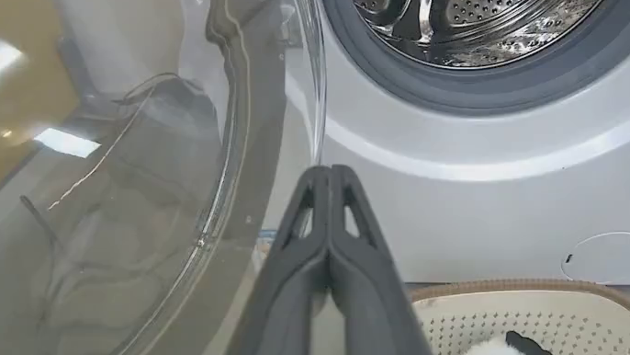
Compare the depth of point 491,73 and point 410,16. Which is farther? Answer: Point 410,16.
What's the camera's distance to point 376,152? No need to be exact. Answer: 53 cm.
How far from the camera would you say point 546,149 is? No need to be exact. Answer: 51 cm.
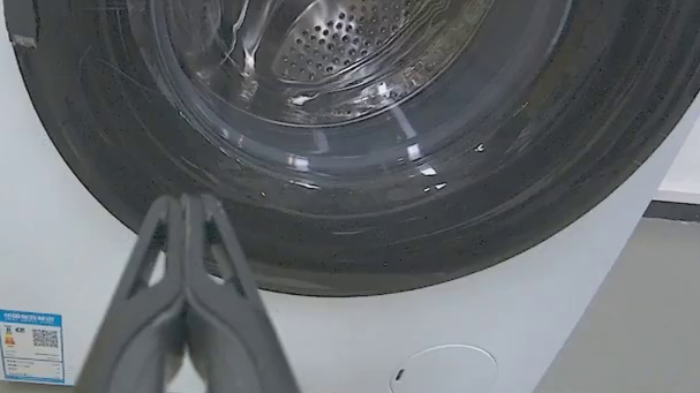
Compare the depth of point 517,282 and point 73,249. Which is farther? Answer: Point 517,282.
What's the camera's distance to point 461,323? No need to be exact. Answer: 64 cm.
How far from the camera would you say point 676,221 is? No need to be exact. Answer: 134 cm.
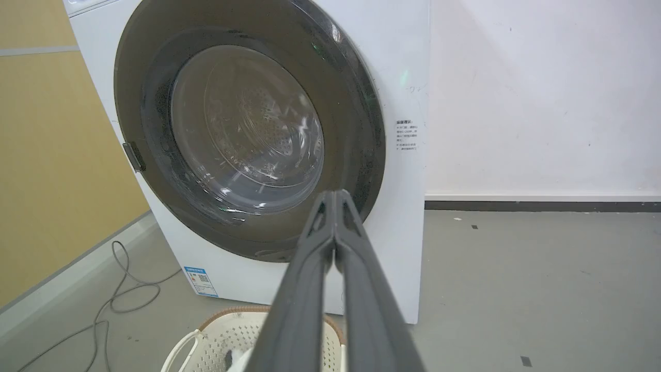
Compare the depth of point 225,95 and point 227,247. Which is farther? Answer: Point 227,247.
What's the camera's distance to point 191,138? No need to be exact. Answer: 51 cm.
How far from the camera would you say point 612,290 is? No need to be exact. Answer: 61 cm.
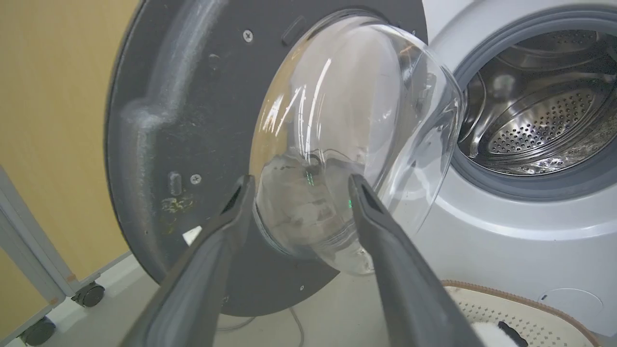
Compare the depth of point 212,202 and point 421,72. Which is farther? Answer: Point 421,72.
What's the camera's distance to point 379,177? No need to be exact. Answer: 23 cm.
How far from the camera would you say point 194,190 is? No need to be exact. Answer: 17 cm.
